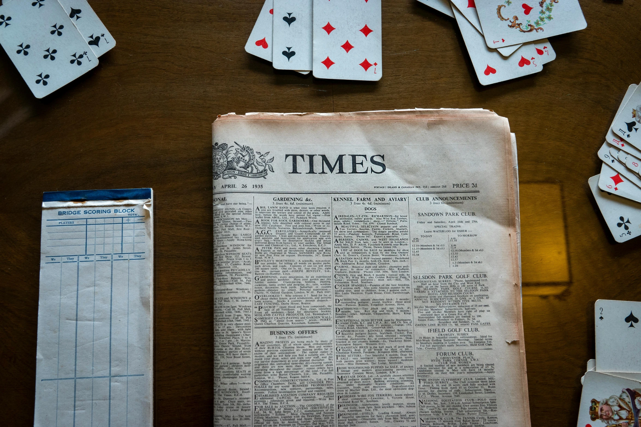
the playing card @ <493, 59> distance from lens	15.7 in
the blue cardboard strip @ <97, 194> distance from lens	15.0 in
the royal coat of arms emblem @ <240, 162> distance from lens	14.9 in
